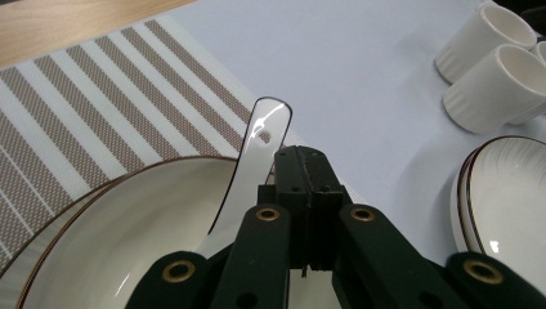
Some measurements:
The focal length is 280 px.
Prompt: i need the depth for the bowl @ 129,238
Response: about 0.12 meters

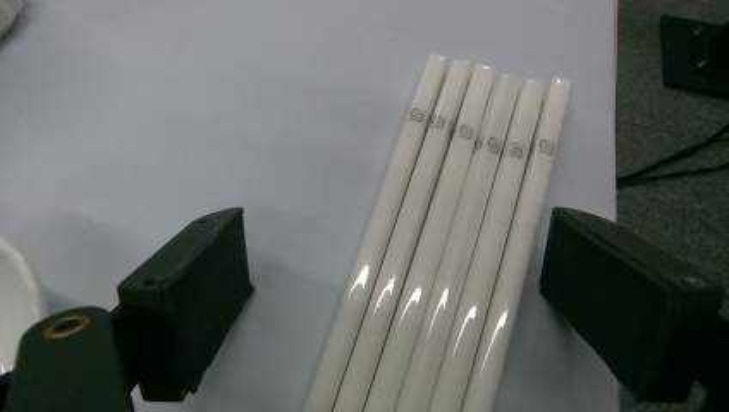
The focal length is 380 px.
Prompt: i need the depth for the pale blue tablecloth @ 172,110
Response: about 0.13 meters

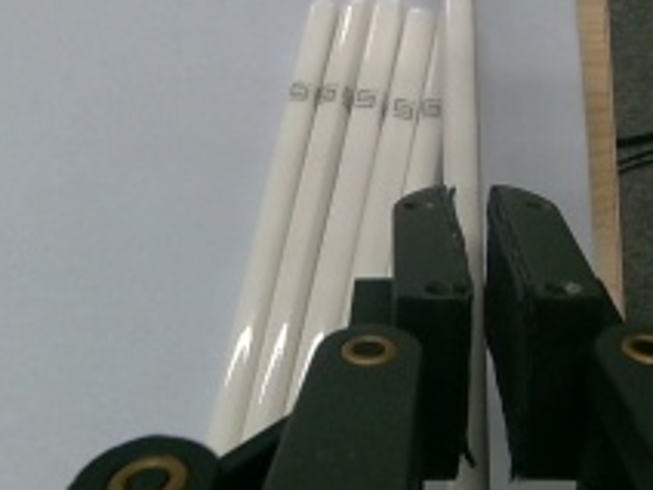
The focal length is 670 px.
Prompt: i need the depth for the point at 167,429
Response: about 0.13 meters

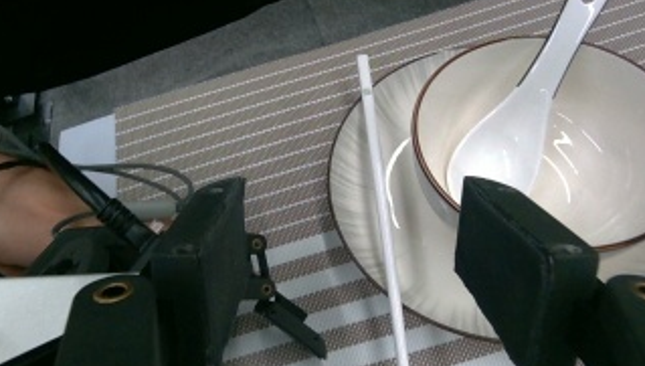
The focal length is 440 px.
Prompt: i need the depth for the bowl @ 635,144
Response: about 0.21 meters

